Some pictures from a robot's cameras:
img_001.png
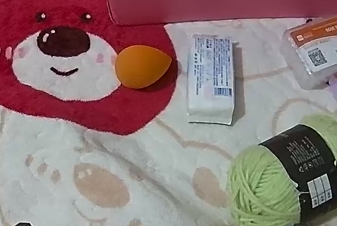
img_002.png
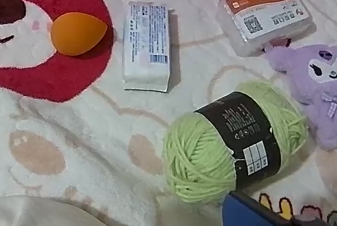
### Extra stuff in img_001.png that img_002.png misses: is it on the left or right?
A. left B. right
A. left

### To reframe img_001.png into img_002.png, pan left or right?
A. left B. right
B. right

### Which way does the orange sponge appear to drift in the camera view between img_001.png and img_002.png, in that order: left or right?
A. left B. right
A. left

